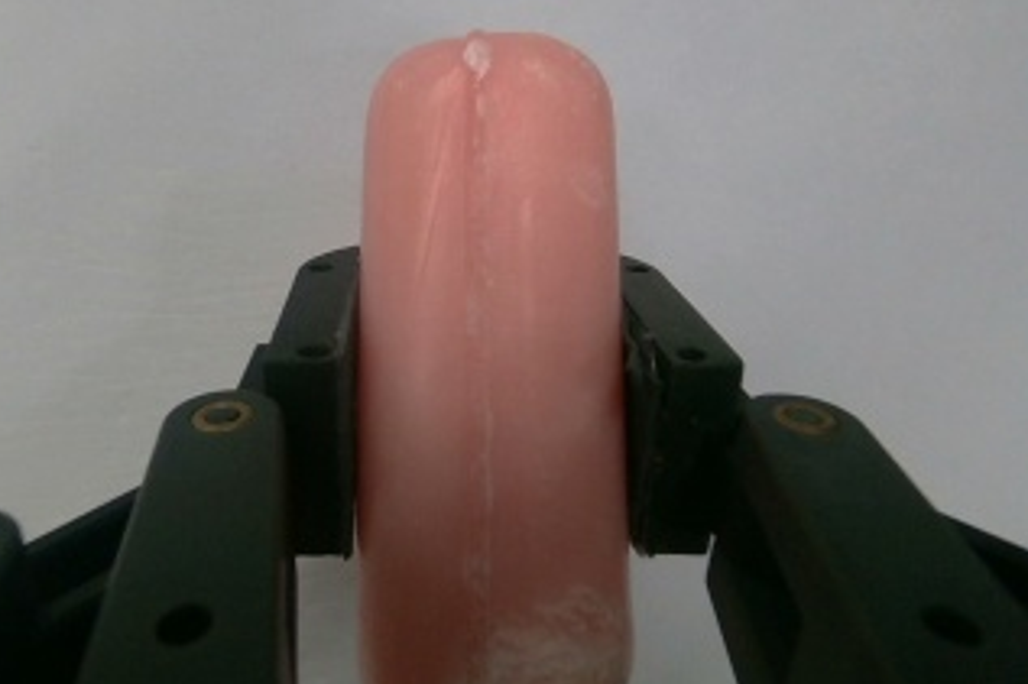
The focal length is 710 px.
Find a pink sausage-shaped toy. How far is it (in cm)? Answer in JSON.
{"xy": [491, 530], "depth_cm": 6.5}
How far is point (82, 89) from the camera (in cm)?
13.6
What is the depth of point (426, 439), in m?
0.070
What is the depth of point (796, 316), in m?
0.136
